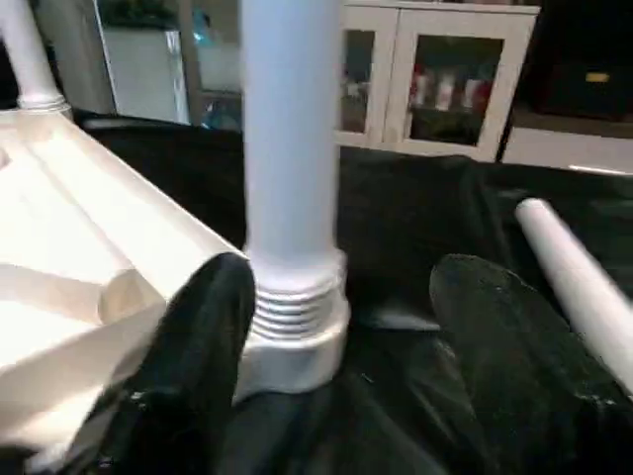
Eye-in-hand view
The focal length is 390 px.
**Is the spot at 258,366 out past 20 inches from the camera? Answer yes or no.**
No

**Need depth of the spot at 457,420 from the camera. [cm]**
Around 22.4 centimetres

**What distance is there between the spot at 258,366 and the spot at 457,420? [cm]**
Around 12.0 centimetres

